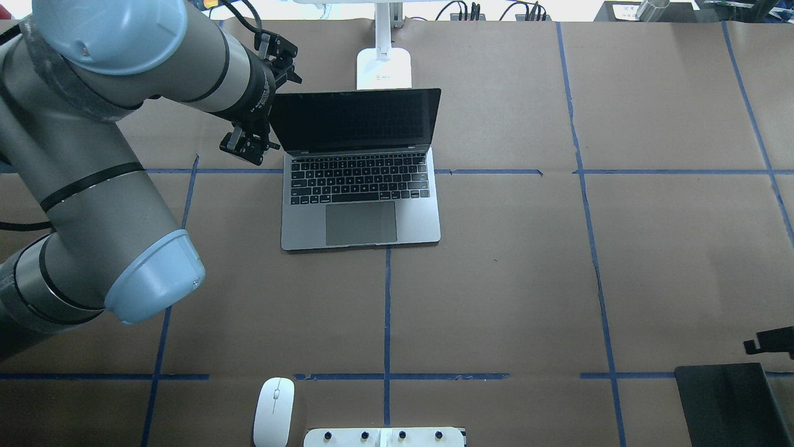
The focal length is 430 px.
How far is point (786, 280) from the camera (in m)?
0.824
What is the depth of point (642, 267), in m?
0.828
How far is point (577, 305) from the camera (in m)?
0.800
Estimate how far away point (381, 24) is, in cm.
87.9
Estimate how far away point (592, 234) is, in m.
0.852
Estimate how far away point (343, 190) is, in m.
0.871
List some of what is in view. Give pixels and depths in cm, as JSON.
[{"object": "grey laptop", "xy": [356, 167], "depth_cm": 89.3}, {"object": "black mouse pad", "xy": [728, 404], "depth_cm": 74.4}, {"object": "metal cylinder on box", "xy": [648, 10], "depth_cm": 107.7}, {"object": "usb hub with cables", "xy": [474, 14], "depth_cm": 112.4}, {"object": "white computer mouse", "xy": [273, 414], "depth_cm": 71.0}, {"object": "white desk lamp", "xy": [384, 66], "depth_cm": 96.8}]
